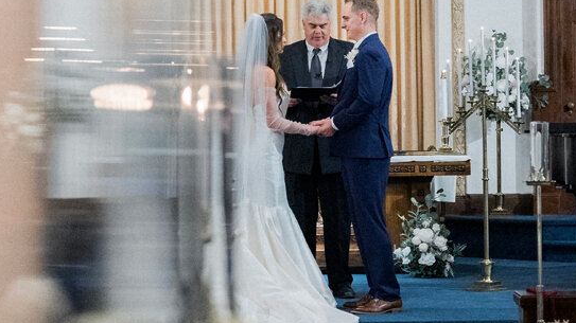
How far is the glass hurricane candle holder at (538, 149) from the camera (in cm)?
487.5
